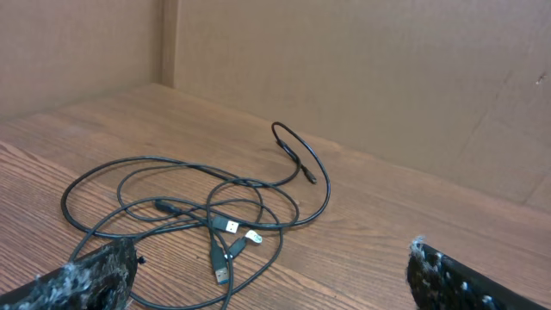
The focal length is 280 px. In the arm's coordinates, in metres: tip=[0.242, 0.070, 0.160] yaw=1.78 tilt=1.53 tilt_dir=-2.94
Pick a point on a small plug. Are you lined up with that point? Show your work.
Small plug: at (222, 224)
Where the gripper would land if it went straight down: below the image
Gap right in the image ≈ -0.029 m
Gap up in the image ≈ 0.184 m
Image right, in the arm's axes = (cos(yaw), sin(yaw)) = (cos(1.78), sin(1.78)) = (-0.208, 0.978)
Image up, in the arm's axes = (-sin(yaw), cos(yaw)) = (-0.978, -0.208)
Move = gap right · image right + gap up · image up = -0.029 · (-0.208, 0.978) + 0.184 · (-0.978, -0.208) = (-0.174, -0.067) m
New position = tip + move = (0.242, 0.070) + (-0.174, -0.067) = (0.068, 0.003) m
Length of the move = √((-0.174)² + (-0.067)²) = 0.186 m
Lined up (within 0.02 m)? 0.186 ≥ 0.02, so no
